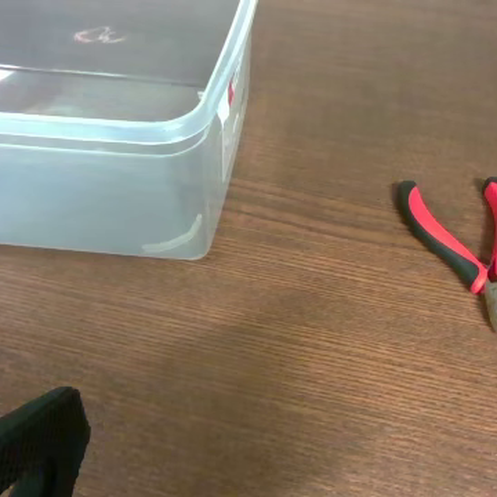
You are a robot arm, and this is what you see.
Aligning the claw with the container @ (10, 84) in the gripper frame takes 22.1 centimeters left and 4.3 centimeters up.
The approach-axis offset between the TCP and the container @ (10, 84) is 28.2 centimeters.
